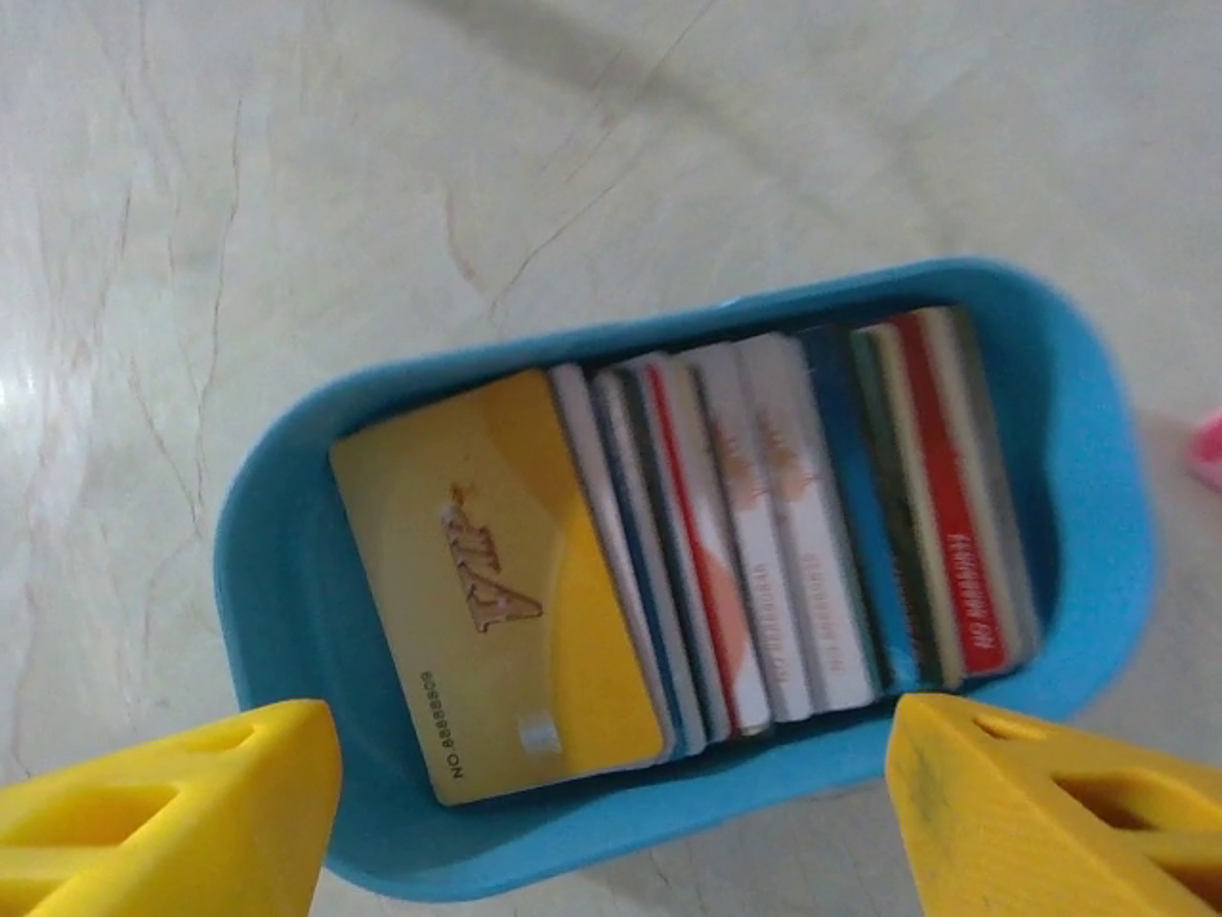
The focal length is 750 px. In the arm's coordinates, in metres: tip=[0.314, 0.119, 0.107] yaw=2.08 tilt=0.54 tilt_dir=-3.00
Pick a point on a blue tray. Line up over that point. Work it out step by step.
Blue tray: pixel (287, 574)
Going straight down, the gripper lands at: (544, 640)
Error right in the image ≈ -0.055 m
Error up in the image ≈ 0.015 m
Image right, in the arm's axes = (cos(yaw), sin(yaw)) = (cos(2.08), sin(2.08)) = (-0.487, 0.873)
Image up, in the arm's axes = (-sin(yaw), cos(yaw)) = (-0.873, -0.487)
Move = error right × image right + error up × image up = -0.055 × (-0.487, 0.873) + 0.015 × (-0.873, -0.487) = (0.014, -0.055) m
Target = tip + move = (0.314, 0.119) + (0.014, -0.055) = (0.328, 0.064) m
Length of the move = √(0.014² + (-0.055)²) = 0.057 m
Already lined up (within 0.02 m)? 0.057 ≥ 0.02, so no
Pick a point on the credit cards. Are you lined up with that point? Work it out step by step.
Credit cards: pixel (802, 554)
Going straight down, the gripper lands at: (544, 640)
Error right in the image ≈ 0.058 m
Error up in the image ≈ 0.017 m
Image right, in the arm's axes = (cos(yaw), sin(yaw)) = (cos(2.08), sin(2.08)) = (-0.487, 0.873)
Image up, in the arm's axes = (-sin(yaw), cos(yaw)) = (-0.873, -0.487)
Move = error right × image right + error up × image up = 0.058 × (-0.487, 0.873) + 0.017 × (-0.873, -0.487) = (-0.043, 0.042) m
Target = tip + move = (0.314, 0.119) + (-0.043, 0.042) = (0.271, 0.161) m
Length of the move = √((-0.043)² + 0.042²) = 0.060 m
Lined up (within 0.02 m)? 0.060 ≥ 0.02, so no
